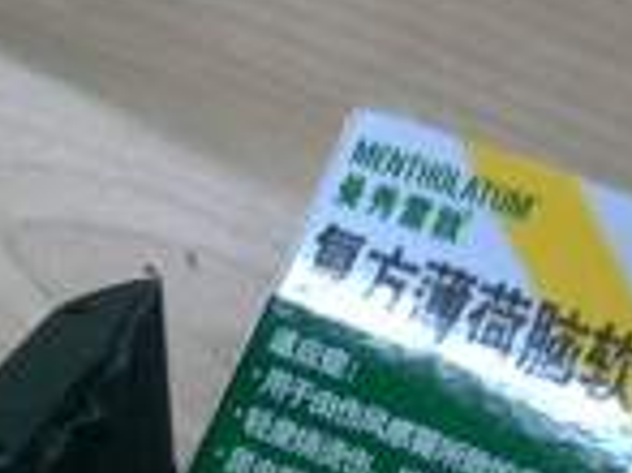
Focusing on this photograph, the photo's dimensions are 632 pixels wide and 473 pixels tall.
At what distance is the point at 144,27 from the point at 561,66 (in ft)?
0.234

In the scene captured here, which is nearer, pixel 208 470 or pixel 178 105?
pixel 208 470

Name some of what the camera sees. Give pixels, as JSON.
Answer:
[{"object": "Mentholatum box", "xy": [479, 453]}]

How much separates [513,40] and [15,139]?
0.085 m

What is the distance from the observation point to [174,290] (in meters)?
0.147

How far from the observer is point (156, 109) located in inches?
6.26

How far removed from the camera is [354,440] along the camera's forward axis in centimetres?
9.7

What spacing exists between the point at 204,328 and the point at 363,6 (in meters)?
0.062

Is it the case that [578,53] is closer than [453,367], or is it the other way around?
[453,367]

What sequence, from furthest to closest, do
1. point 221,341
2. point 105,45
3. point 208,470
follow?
1. point 105,45
2. point 221,341
3. point 208,470

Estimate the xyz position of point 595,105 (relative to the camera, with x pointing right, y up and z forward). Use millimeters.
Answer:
(46, 22, 151)

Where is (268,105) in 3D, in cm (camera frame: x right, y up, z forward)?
(-0.7, 2.2, 15.7)

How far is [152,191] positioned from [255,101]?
0.075 ft

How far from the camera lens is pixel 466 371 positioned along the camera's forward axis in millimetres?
97

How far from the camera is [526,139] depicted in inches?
5.92

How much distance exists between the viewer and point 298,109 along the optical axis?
0.156 m

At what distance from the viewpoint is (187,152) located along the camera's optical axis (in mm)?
155

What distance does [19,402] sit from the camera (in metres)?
0.071
